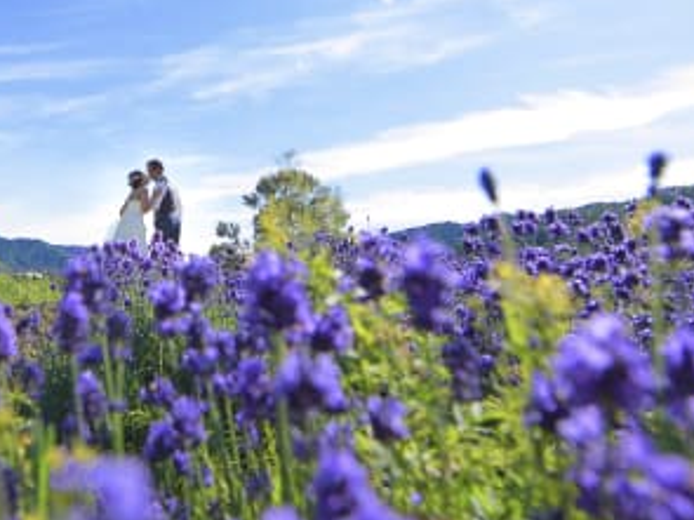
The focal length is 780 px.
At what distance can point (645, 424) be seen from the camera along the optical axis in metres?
3.95

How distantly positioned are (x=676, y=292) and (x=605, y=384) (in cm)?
684

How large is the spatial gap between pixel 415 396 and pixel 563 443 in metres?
0.72

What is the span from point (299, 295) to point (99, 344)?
7.03ft

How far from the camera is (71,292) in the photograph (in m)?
3.53

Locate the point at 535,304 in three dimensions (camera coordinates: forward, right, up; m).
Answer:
(3.55, 0.73, -0.16)

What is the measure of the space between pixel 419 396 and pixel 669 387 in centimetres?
107

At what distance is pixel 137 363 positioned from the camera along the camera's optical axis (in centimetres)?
680

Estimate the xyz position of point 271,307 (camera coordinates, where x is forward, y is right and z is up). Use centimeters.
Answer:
(277, -28, -16)

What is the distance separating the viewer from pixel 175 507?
337cm

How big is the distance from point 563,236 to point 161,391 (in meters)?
7.09

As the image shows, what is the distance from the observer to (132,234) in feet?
44.0

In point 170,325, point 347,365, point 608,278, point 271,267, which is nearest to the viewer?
point 271,267

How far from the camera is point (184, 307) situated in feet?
13.8

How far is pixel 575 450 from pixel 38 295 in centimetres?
1097

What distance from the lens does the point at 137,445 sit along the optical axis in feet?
17.2

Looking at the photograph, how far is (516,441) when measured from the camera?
3870 millimetres

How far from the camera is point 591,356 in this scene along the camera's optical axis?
2240 millimetres

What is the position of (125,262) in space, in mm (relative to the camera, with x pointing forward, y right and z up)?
(10559, -3104, -45)

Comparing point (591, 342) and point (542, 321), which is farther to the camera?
point (542, 321)

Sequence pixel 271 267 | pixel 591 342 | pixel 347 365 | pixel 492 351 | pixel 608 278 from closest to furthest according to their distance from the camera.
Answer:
pixel 591 342
pixel 271 267
pixel 347 365
pixel 492 351
pixel 608 278

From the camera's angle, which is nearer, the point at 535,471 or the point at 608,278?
the point at 535,471
